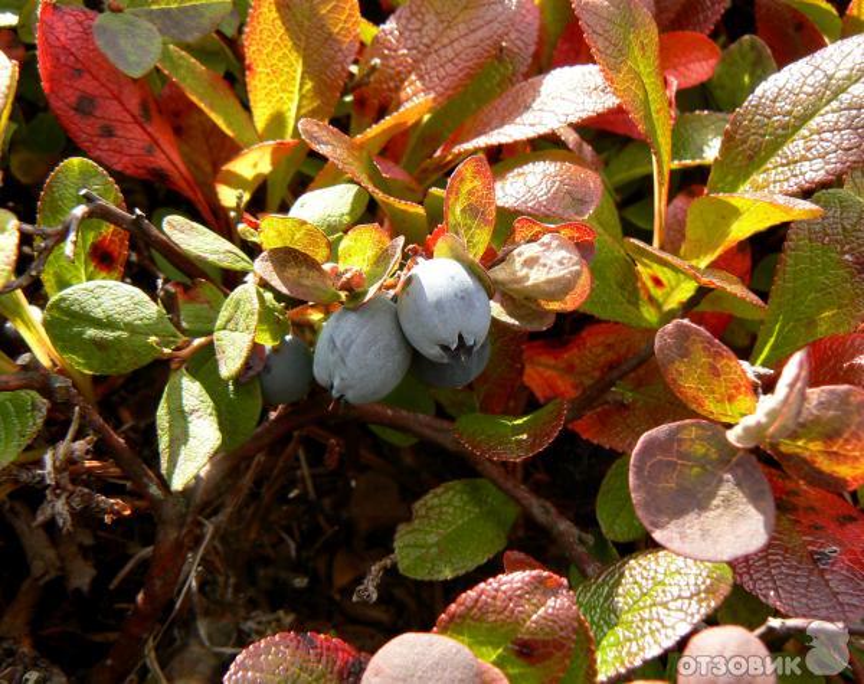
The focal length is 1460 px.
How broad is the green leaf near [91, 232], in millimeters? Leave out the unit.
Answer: 9
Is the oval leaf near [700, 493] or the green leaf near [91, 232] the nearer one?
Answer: oval leaf
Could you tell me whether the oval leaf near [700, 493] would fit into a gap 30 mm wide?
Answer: Yes
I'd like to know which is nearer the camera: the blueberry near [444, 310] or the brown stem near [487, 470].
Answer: blueberry
